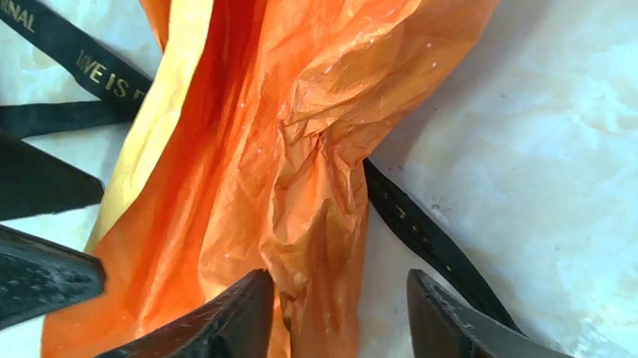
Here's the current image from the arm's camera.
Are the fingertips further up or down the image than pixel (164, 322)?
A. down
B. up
B
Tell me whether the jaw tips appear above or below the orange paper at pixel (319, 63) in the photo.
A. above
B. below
B
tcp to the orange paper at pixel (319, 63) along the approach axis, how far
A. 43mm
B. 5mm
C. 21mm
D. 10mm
C
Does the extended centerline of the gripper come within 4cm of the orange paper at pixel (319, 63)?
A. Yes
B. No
B
